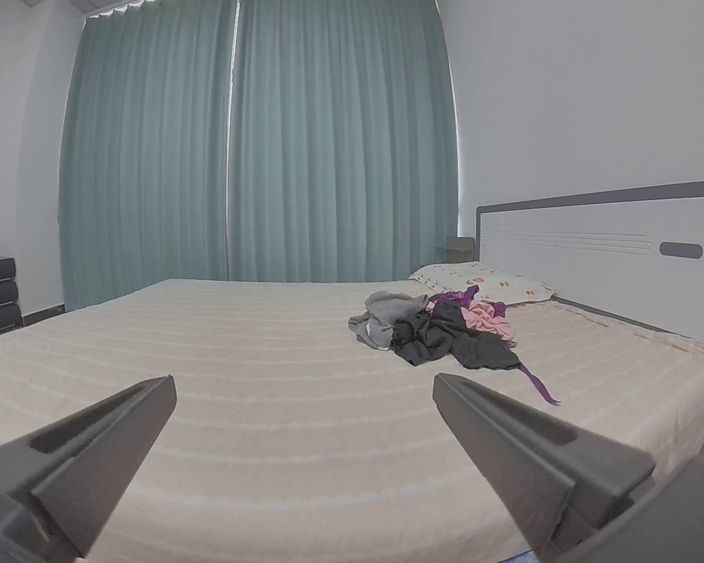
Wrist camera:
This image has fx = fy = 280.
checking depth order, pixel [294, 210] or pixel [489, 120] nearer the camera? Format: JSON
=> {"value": "pixel [489, 120]"}
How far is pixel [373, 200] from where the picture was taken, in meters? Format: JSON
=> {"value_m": 1.96}
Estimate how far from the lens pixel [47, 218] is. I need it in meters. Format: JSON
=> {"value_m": 1.47}
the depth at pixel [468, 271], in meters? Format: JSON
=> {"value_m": 1.43}
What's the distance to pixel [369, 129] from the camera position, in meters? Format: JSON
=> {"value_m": 1.85}
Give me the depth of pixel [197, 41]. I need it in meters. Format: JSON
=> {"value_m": 1.50}
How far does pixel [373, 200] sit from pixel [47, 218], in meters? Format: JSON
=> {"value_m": 2.71}
